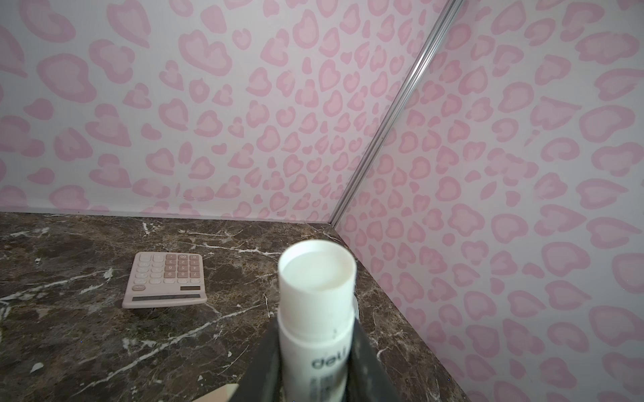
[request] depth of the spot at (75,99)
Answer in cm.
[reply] 40.4
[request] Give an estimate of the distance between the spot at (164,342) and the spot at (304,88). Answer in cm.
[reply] 59.7
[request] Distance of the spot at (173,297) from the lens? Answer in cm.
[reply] 38.5
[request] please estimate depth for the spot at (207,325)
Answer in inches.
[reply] 15.8
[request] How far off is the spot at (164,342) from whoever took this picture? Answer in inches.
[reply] 13.9
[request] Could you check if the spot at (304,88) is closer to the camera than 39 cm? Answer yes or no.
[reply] No
